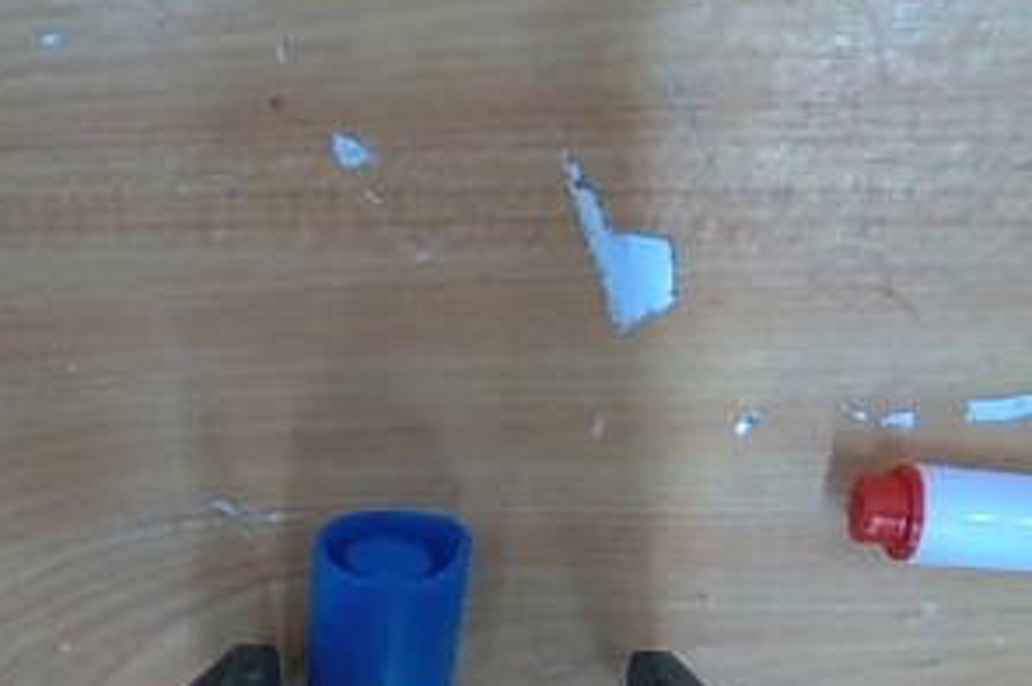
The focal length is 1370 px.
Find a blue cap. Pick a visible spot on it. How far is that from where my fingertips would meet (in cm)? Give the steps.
Where the fingertips would meet: pixel (403, 682), depth ≈ 14.9 cm
Blue cap: pixel (390, 572), depth ≈ 13.5 cm
Forward = object depth - fingertip depth = 13.5 - 14.9 = -1.4 cm
Right of the fingertips ≈ -0.1 cm
Down from the fingertips ≈ -1.3 cm
Distance = √(forward² + right² + down²) = √((-1.4)² + (-0.1)² + (-1.3)²) = 1.9 cm
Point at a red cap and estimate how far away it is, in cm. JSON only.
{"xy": [886, 495], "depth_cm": 13.5}
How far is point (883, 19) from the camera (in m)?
0.12
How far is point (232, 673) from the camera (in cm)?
13.7
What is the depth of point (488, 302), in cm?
13.3
